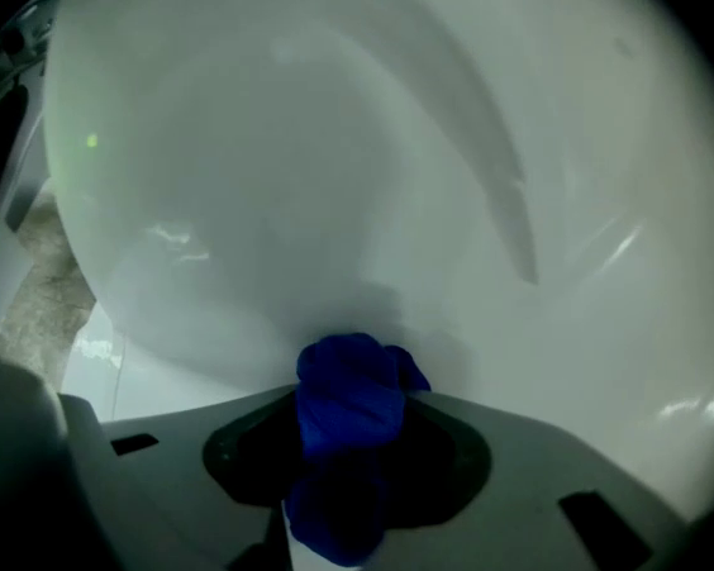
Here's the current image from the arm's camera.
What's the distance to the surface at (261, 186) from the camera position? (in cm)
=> 8 centimetres
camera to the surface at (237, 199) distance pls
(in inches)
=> 3 inches
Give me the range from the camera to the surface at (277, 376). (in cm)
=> 9 centimetres
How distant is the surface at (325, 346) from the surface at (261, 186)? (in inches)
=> 3 inches
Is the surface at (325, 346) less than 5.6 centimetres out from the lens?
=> no
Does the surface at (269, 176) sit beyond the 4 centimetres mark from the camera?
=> yes
